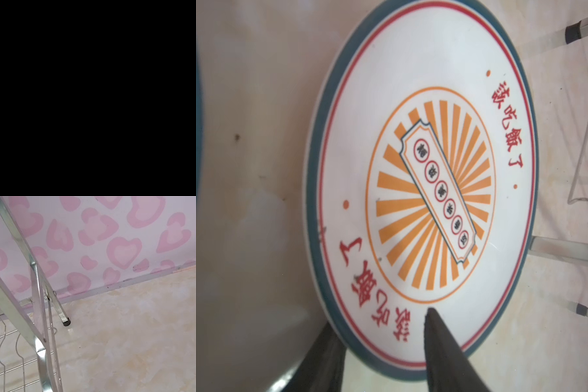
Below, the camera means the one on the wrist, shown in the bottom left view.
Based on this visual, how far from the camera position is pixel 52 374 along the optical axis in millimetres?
224

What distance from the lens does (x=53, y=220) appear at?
0.423 m

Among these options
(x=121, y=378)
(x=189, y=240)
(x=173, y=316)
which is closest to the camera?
(x=121, y=378)

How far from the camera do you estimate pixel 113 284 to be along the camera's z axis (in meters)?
0.525

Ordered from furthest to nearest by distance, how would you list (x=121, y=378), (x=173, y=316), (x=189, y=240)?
(x=189, y=240) → (x=173, y=316) → (x=121, y=378)

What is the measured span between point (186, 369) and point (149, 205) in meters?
0.275

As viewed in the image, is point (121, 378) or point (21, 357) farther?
point (21, 357)

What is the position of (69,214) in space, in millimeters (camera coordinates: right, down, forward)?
(-51, -132, 419)

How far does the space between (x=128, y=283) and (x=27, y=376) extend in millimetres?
278

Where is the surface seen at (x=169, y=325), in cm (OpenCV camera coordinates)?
(12.7, 5.5, 39.7)

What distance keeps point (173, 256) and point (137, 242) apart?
93 millimetres

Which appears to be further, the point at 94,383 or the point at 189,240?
the point at 189,240

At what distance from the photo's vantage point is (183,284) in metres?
0.453

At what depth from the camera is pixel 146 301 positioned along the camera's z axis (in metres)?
0.445

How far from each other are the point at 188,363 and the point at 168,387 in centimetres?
4.9

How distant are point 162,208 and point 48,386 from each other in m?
0.358

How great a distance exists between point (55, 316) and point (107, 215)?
218 mm

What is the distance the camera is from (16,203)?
39.9 centimetres

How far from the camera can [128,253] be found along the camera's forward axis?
48.3 cm

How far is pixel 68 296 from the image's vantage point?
1.704 feet

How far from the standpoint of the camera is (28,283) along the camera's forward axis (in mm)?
506

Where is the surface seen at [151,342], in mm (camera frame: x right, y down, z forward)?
(93, 81, 382)

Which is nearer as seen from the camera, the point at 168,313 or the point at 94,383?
the point at 94,383
